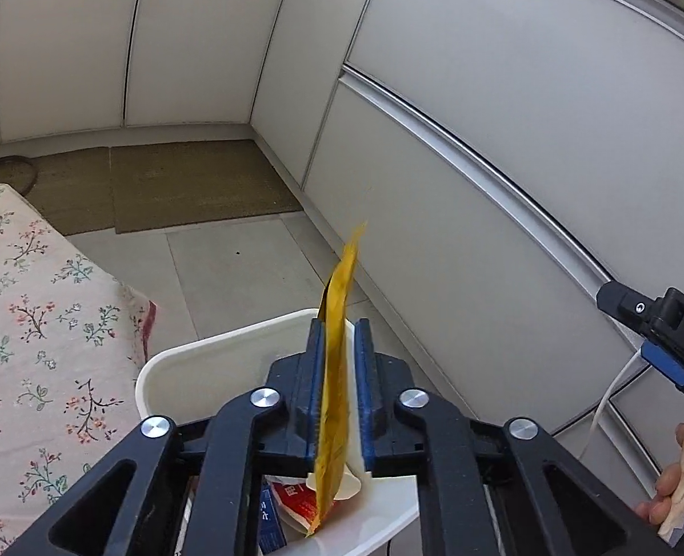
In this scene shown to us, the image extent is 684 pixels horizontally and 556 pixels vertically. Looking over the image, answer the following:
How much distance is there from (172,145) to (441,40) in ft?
2.809

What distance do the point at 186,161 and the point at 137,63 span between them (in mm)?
331

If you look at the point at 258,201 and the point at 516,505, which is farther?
the point at 258,201

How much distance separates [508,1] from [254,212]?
73.2cm

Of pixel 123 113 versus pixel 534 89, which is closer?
pixel 534 89

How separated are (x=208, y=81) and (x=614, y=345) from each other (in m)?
1.092

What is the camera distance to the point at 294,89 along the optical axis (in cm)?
78.9

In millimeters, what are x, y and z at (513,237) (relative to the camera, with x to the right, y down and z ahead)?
(229, -50, 430)

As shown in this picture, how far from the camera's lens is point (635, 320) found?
0.434ft

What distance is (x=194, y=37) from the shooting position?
2.344 ft

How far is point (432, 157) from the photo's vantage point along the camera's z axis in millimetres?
512

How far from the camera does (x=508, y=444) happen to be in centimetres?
6.5

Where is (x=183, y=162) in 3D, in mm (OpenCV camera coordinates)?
(-458, -323, 905)

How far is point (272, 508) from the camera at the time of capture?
0.353m

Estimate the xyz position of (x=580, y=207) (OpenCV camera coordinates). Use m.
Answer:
(0.284, -0.077, 0.345)

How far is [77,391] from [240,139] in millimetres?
1024

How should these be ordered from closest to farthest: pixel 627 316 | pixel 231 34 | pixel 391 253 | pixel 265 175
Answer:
pixel 627 316 → pixel 391 253 → pixel 231 34 → pixel 265 175

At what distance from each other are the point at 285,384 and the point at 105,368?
9.61 inches

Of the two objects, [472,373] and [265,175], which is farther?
[265,175]

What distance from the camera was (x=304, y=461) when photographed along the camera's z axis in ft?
0.230

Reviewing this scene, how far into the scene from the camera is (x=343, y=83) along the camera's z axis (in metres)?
0.634

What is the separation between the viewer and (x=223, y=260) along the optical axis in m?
0.725

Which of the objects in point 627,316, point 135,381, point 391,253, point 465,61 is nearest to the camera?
point 627,316
